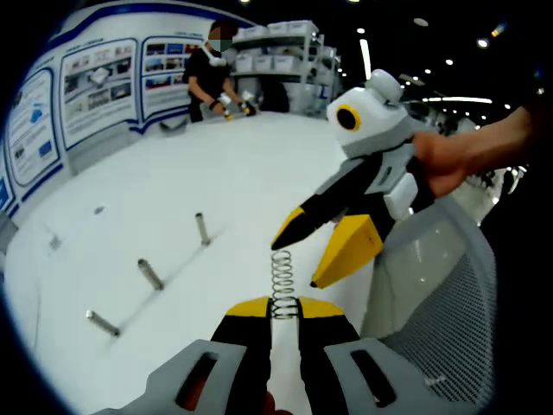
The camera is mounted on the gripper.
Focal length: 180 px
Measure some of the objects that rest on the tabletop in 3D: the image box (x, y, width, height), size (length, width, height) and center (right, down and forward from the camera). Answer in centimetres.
- metal cylinder: [137, 259, 27, 31], [1.5, 0.8, 5.7], [-16.1, 8.8, 18.3] cm

